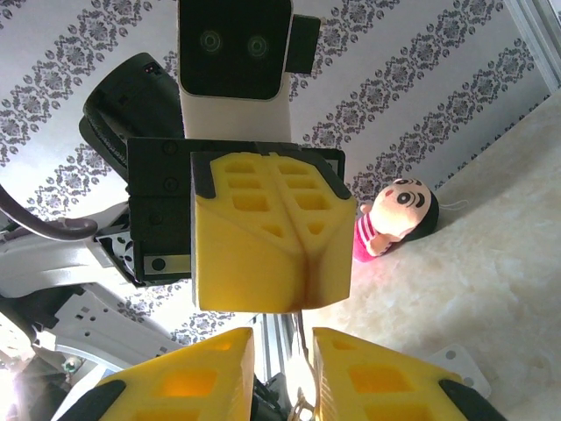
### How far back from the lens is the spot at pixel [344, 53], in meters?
about 0.631 m

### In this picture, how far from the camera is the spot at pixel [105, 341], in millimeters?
about 393 mm

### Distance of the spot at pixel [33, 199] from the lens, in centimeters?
about 64.3 cm

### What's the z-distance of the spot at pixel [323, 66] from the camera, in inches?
about 25.0 in

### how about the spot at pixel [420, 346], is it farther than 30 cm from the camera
yes

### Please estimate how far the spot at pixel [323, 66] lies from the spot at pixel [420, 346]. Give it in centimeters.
about 49.4 cm

